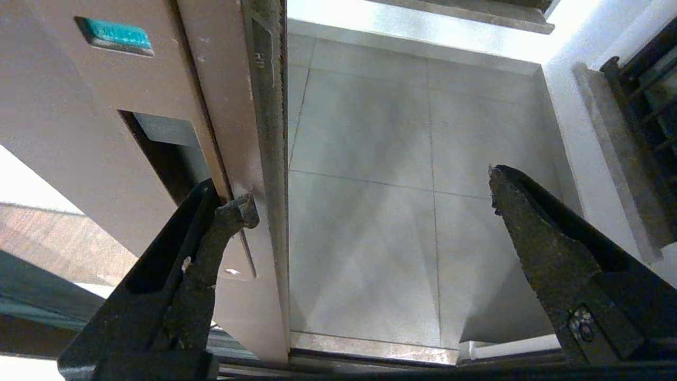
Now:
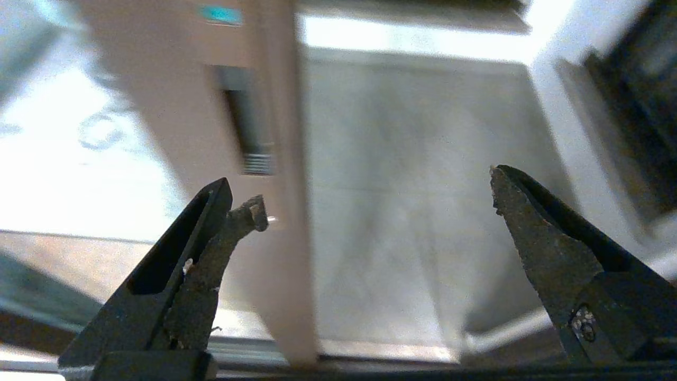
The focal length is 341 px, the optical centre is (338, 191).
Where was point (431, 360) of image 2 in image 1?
[429, 362]
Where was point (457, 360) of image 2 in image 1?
[454, 362]
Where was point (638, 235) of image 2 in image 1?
[648, 255]
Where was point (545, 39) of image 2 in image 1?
[564, 40]
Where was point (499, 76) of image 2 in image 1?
[512, 74]
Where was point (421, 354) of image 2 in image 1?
[420, 355]
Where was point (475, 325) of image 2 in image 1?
[475, 330]
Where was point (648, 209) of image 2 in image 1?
[659, 229]
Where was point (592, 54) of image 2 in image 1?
[612, 61]
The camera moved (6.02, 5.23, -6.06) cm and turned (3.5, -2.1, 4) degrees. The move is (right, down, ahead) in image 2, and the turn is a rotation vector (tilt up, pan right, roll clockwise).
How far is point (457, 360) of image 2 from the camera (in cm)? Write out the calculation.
In image 1: (454, 362)
Lens distortion: small
Without the rotation = (454, 362) rotated by (-3.5, 2.1, -4) degrees = (485, 382)
Parallax in x = 485 - 457 = 28 px
Pixels from centre = 485 - 338 = 147 px
Depth = (focal length * move right - pixels from centre * move ahead) / parallax = (341 * 6.02 - 147 * (-6.06)) / 28 = (2052.82 - (-890.82)) / 28 = 2943.64 / 28 = 105.1 cm
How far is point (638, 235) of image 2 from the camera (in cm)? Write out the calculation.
In image 1: (648, 255)
Lens distortion: too large to triangulate
Depth ~ 109.2 cm
